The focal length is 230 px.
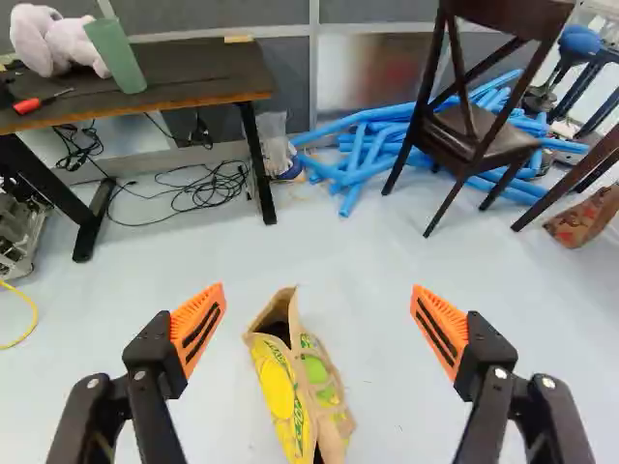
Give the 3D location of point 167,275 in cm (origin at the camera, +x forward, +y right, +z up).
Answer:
(104.5, -68.7, -15.9)

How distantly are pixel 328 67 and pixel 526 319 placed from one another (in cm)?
158.1

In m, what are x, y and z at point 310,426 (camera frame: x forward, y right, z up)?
(0.520, -0.018, -0.422)

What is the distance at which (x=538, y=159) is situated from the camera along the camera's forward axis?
137.4 centimetres

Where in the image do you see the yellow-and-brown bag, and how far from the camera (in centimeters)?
[300,387], 56.0 centimeters

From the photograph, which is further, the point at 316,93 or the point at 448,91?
the point at 316,93

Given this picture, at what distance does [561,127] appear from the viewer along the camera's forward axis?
64.54 inches

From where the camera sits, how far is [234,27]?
1.051 metres

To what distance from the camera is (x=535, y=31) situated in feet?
1.639

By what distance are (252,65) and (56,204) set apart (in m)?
1.046

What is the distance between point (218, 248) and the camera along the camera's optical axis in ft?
3.731

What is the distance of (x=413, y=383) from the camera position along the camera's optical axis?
0.824 m

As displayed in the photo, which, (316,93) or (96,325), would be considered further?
(316,93)

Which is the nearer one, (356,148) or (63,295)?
(63,295)

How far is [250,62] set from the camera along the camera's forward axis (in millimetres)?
887

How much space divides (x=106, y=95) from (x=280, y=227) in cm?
79.6

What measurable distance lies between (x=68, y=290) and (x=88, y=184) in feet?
2.433

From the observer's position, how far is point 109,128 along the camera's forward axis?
1.212 meters
